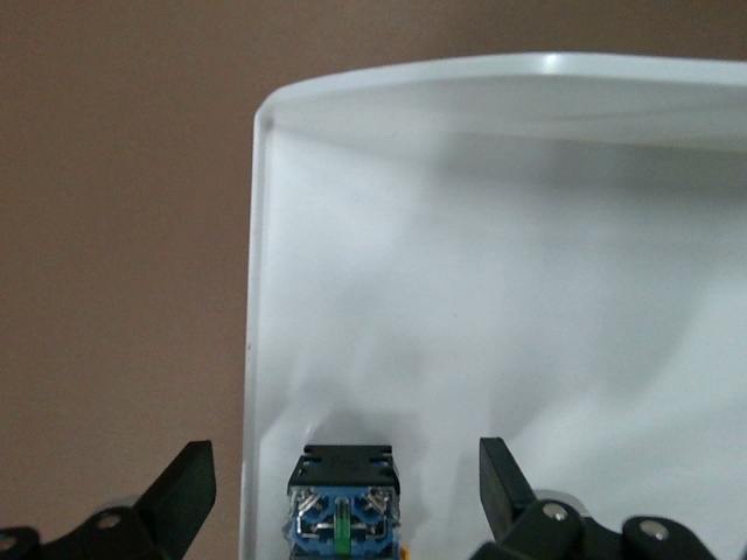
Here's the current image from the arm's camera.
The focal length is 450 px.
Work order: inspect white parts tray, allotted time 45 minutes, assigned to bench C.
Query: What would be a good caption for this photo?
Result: A robot gripper hovers over a small blue part in a white tray.
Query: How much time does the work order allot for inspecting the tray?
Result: The work order allots 45 minutes.
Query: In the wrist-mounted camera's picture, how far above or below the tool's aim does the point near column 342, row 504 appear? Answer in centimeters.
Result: Down by 2.6 cm
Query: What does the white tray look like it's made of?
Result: Smooth, glossy plastic
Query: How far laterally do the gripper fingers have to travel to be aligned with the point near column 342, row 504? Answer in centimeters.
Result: Left by 0.2 cm
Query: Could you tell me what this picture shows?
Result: A small blue and black component with a green stripe sits in a white tray on a brown surface, with black gripper fingers reaching in from the bottom.
